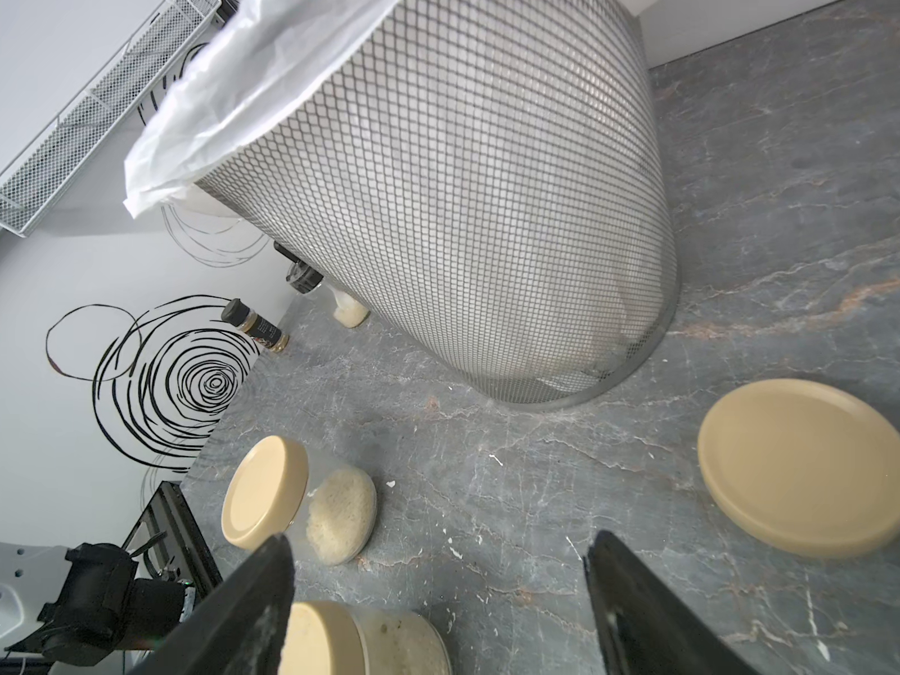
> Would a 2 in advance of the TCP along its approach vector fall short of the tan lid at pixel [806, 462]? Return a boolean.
True
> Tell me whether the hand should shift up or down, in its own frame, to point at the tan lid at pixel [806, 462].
Down
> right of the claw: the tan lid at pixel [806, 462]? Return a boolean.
True
